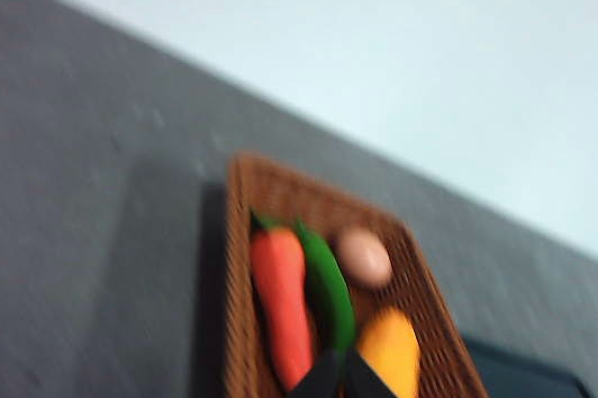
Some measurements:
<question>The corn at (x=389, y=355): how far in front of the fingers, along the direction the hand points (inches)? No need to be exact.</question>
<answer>Around 7 in</answer>
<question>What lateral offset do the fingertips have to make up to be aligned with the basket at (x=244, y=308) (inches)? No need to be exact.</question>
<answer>Left 2 in</answer>
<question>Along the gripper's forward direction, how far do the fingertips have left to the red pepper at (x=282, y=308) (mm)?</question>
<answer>Around 207 mm</answer>
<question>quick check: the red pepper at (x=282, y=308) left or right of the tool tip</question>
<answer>Left</answer>
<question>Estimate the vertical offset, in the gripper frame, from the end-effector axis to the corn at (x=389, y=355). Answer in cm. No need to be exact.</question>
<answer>Down 12 cm</answer>
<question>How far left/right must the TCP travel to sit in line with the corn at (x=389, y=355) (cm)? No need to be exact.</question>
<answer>Right 3 cm</answer>
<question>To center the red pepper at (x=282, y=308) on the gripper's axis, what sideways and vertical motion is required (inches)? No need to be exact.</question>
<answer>Left 2 in, down 4 in</answer>
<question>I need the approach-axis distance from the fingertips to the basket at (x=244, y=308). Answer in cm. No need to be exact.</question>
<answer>Around 16 cm</answer>
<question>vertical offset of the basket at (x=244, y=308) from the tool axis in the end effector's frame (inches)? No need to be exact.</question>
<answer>Down 3 in</answer>
